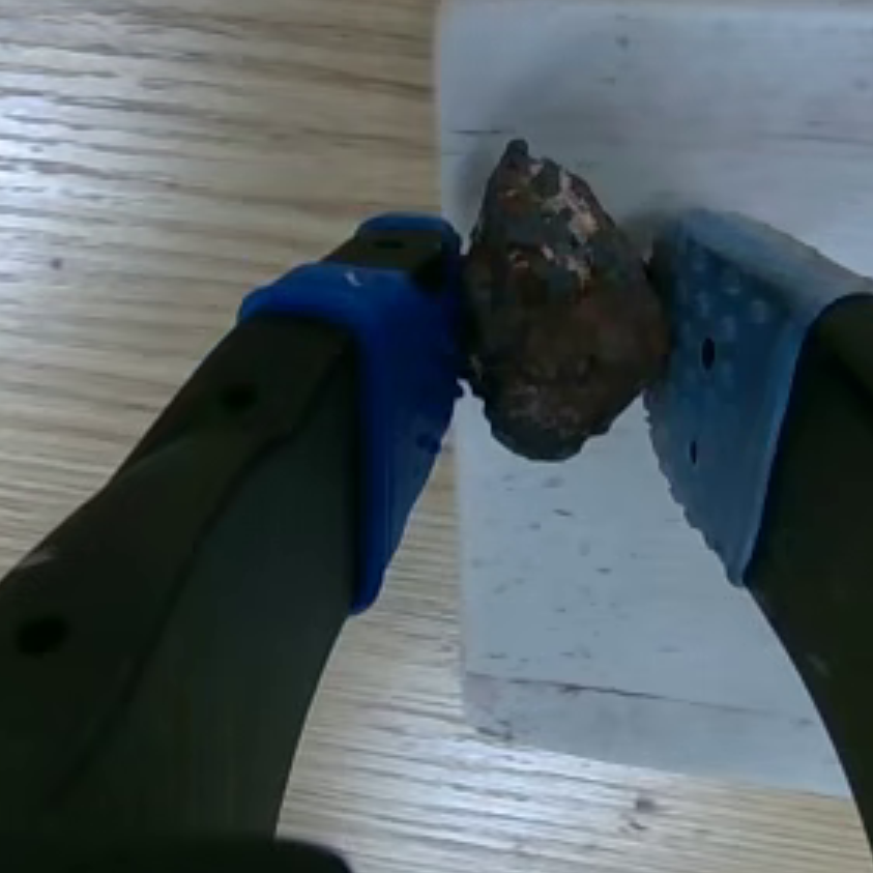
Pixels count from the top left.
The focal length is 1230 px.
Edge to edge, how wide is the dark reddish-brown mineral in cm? 2.0
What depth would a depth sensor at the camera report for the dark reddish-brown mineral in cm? 12.4
